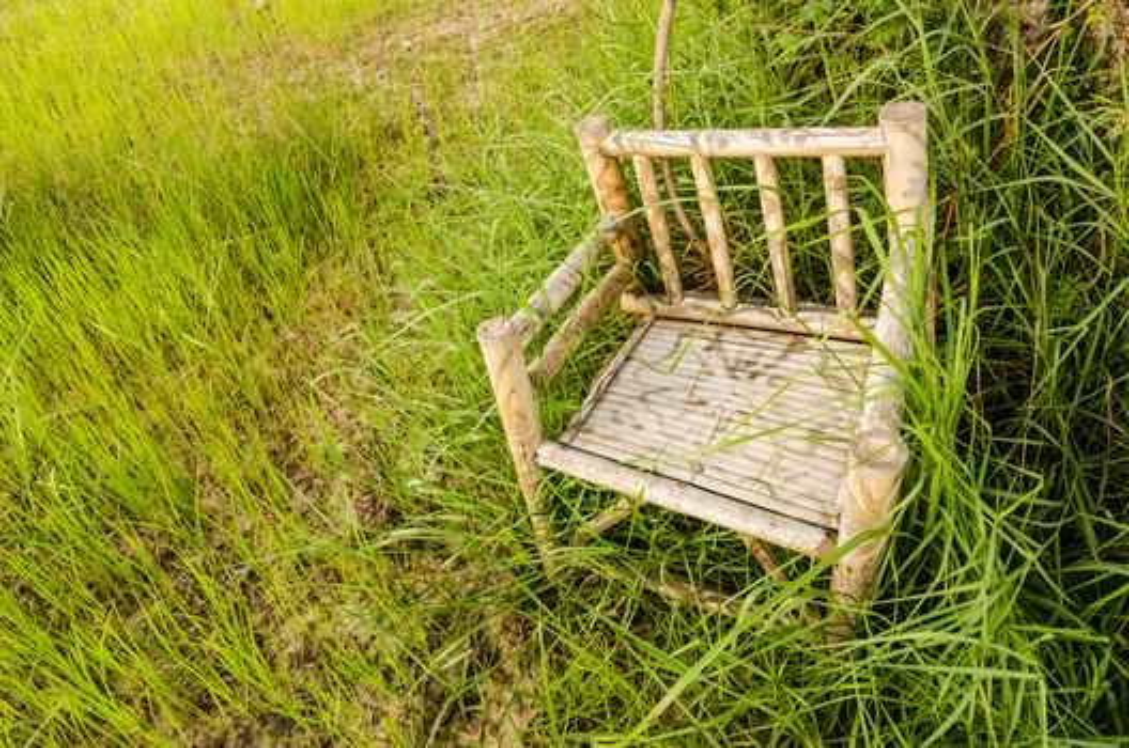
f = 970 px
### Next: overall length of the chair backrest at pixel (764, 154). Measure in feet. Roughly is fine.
About 2 feet, I think.

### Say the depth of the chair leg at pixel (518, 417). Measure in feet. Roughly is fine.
The chair leg at pixel (518, 417) sits about 5 feet away.

